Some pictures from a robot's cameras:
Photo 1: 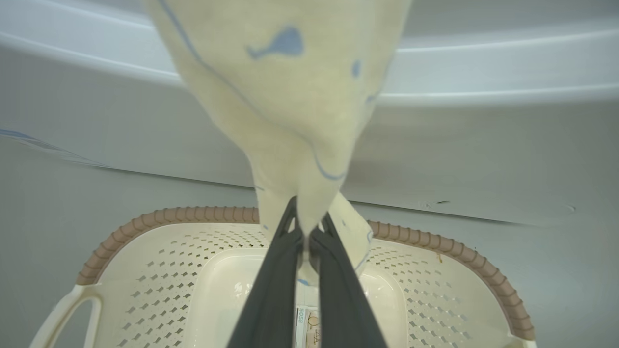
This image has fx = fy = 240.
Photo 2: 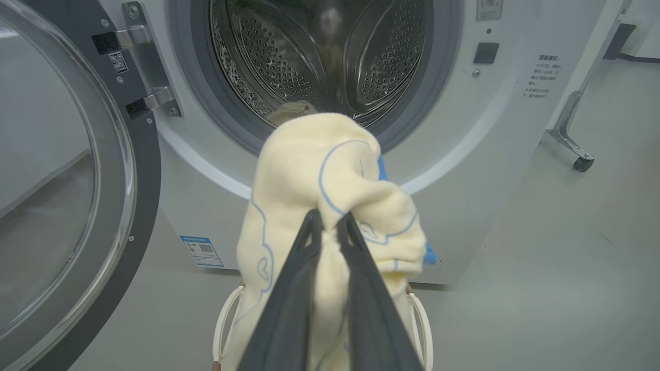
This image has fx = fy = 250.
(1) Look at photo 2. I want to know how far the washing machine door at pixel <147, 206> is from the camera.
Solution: 12.8 inches.
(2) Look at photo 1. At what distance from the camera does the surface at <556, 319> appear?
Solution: 12.1 inches.
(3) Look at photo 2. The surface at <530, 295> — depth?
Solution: 21.2 inches.
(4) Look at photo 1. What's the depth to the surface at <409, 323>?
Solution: 8.3 inches.
